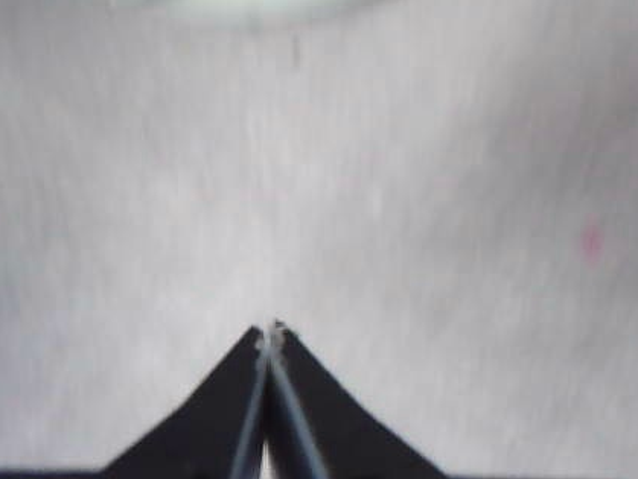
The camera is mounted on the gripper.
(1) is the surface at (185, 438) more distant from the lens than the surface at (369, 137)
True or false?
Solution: False
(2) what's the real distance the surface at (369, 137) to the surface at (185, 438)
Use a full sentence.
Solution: The actual distance between the surface at (369, 137) and the surface at (185, 438) is close to 239 millimetres.
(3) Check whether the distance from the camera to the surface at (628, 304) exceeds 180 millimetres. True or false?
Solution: True
